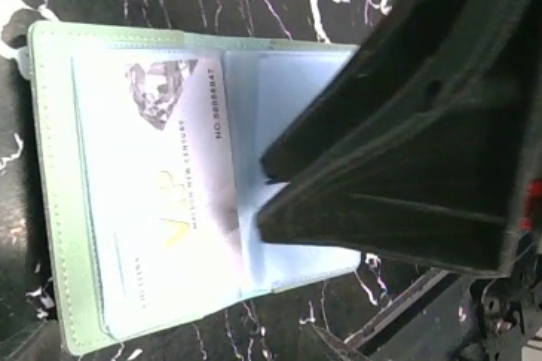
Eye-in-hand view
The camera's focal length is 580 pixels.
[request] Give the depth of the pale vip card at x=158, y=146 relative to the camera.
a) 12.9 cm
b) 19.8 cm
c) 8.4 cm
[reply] b)
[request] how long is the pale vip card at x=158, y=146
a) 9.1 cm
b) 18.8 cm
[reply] a)
